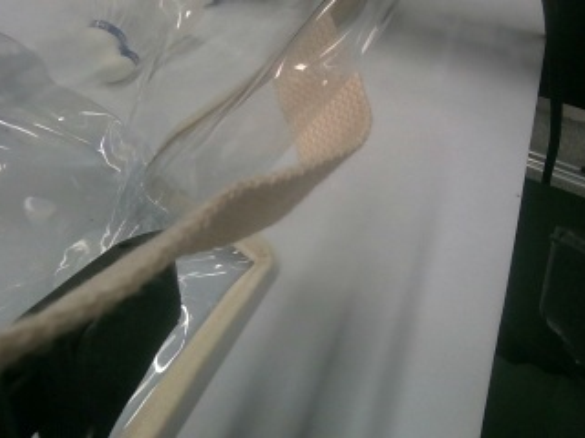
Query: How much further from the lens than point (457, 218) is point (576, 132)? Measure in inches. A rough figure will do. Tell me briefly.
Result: Roughly 43 inches farther from the camera.
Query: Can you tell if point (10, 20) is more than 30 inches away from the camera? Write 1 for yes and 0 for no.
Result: 0
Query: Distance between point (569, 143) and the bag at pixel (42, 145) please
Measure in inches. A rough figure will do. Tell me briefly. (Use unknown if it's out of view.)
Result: I'd say 60 inches.
